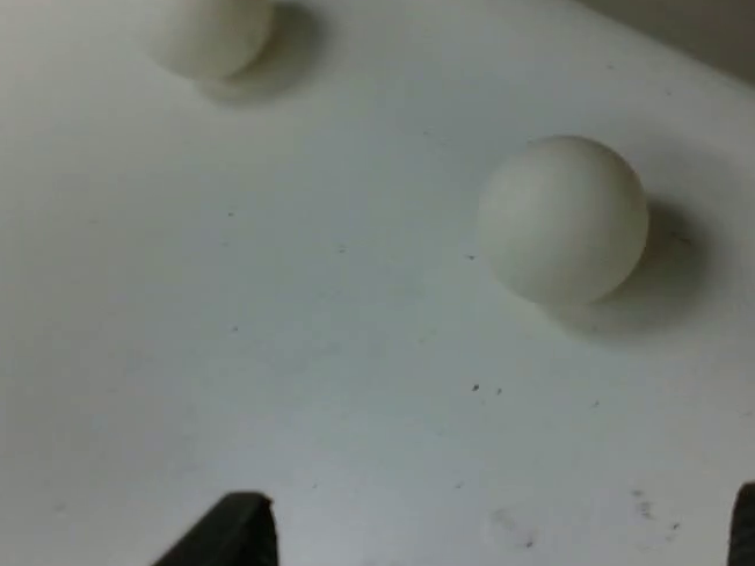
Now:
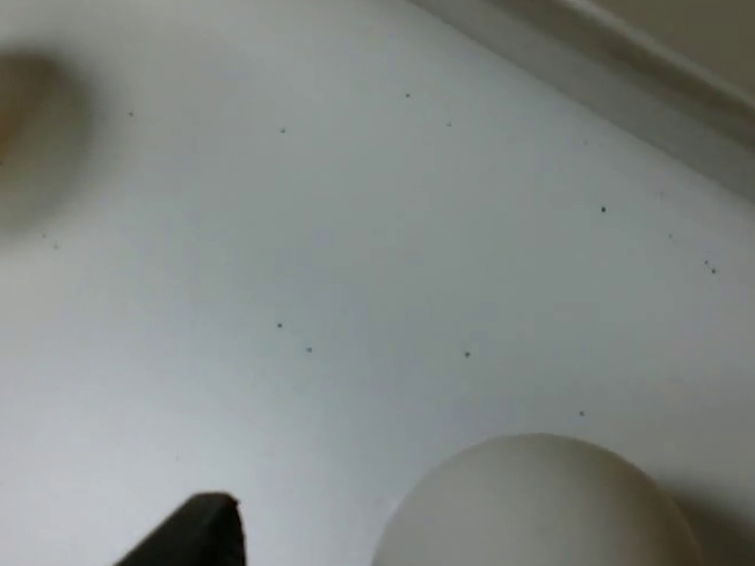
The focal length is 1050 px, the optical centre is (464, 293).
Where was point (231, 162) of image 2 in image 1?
[401, 59]
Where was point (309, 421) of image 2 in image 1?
[445, 185]
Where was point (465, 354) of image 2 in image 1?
[534, 149]
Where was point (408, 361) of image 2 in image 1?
[502, 154]
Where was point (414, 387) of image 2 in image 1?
[505, 167]
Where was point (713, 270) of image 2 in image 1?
[675, 102]
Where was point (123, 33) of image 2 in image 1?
out of view
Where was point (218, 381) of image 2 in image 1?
[394, 168]
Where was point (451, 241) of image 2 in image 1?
[528, 94]
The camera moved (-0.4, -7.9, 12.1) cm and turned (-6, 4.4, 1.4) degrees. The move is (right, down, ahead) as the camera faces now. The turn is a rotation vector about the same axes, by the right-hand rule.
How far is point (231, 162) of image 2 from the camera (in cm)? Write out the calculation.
Match in image 1: (401, 59)
Lens distortion: small
With the camera's turn undone = (401, 59) rotated by (6, -4.4, -1.4) degrees = (309, -59)
Parallax in y = -59 − 162 = -221 px
Pixels from centre = -59 − 293 = -352 px
Depth = (focal length × move down − pixels from centre × move ahead) / parallax = (1050 × (-7.9) − (-352) × 12.1) / (-221) = (-8295 − (-4259.2)) / (-221) = -4035.8 / (-221) = 18.3 cm
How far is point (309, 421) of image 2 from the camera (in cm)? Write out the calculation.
Match in image 1: (445, 185)
Lens distortion: small
With the camera's turn undone = (445, 185) rotated by (6, -4.4, -1.4) degrees = (359, 73)
Parallax in y = 73 − 421 = -348 px
Pixels from centre = 73 − 293 = -220 px
Depth = (focal length × move down − pixels from centre × move ahead) / parallax = (1050 × (-7.9) − (-220) × 12.1) / (-348) = (-8295 − (-2662)) / (-348) = -5633 / (-348) = 16.2 cm
